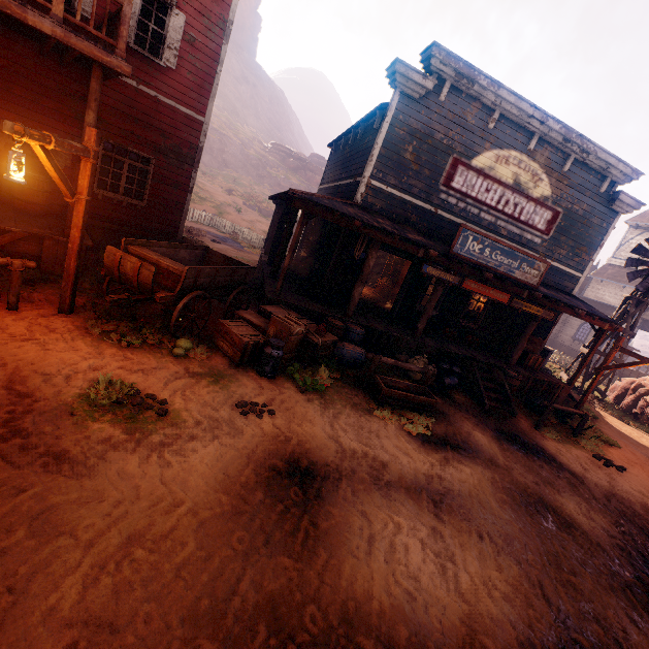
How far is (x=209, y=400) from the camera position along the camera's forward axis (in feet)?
18.0

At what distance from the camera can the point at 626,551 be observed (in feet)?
18.8

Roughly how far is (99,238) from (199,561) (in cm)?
1065

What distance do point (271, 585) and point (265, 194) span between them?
45.1m

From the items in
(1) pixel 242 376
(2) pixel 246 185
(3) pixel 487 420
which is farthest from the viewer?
(2) pixel 246 185

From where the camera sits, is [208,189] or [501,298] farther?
[208,189]

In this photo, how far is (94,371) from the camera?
5.12 metres

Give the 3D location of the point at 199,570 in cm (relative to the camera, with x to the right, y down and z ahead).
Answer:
(-116, 227, 307)

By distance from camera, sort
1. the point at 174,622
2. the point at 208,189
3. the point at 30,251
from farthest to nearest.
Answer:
the point at 208,189
the point at 30,251
the point at 174,622

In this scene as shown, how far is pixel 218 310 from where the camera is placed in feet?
31.6

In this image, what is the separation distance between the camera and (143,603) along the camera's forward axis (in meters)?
2.70

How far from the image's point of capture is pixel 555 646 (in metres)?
3.61

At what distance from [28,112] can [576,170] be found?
16672mm

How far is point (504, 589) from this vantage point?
4.05 meters

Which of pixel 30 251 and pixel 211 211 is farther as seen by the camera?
pixel 211 211

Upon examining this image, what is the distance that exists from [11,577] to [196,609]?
4.67 feet

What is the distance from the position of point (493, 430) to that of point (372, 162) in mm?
8478

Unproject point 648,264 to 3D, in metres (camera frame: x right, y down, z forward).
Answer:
(14.78, -2.74, 15.00)

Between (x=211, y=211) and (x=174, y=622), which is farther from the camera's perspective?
(x=211, y=211)

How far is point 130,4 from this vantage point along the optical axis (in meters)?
6.38

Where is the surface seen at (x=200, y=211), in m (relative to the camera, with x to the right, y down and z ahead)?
(-10.56, -9.68, 28.17)

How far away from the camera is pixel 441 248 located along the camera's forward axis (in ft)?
32.2

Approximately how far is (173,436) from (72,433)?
112 cm
